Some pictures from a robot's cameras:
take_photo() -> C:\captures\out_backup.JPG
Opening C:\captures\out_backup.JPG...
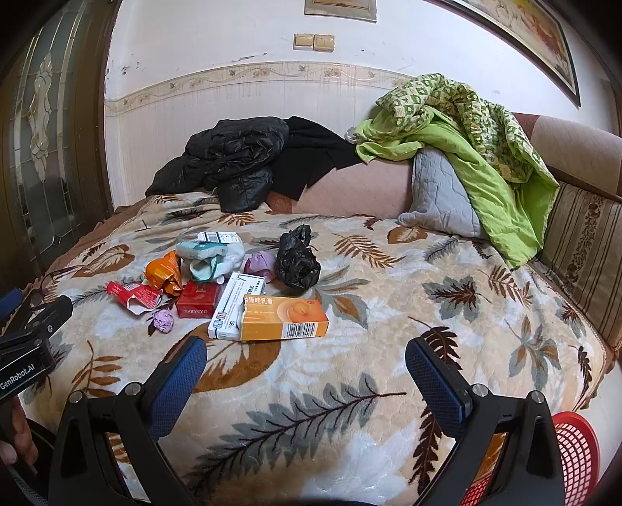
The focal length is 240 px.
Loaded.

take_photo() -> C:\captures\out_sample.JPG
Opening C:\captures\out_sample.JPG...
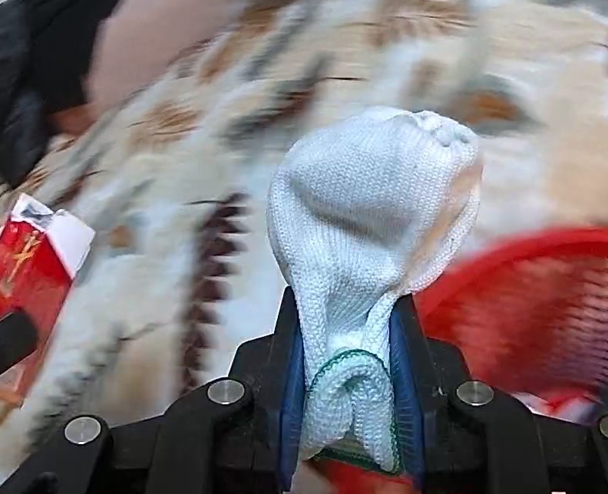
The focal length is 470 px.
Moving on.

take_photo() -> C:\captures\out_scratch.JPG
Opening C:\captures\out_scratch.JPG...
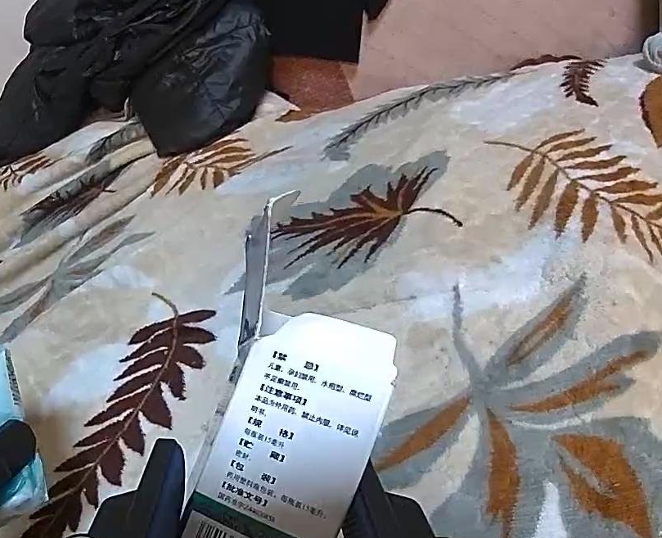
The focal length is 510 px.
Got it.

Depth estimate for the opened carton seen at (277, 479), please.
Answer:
Estimated at 3.9 inches.
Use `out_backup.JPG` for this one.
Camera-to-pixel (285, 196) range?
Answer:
The camera is 28.9 inches from pixel (285, 196).
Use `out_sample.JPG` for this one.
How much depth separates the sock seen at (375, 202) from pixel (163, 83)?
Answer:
Pixel (163, 83) sits 24.2 inches further back.
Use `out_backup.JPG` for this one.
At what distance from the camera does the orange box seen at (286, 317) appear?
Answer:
10.7 inches from the camera.
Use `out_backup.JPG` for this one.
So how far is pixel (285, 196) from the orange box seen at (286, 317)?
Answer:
About 21.5 inches.
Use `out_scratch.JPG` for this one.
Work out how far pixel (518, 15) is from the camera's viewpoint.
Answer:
Pixel (518, 15) sits about 19.1 inches away.
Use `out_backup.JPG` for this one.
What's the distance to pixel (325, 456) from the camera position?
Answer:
The camera is 6.3 inches from pixel (325, 456).
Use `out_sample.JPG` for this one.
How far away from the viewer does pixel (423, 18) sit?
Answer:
Somewhere near 16.8 inches.
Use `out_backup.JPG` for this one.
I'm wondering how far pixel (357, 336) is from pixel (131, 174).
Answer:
Roughly 51.1 inches.
